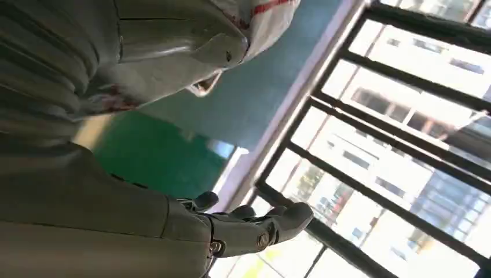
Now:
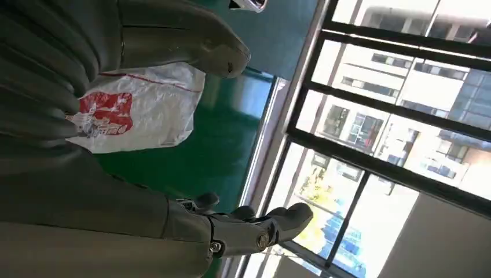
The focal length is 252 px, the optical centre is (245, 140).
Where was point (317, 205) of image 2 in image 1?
[270, 268]
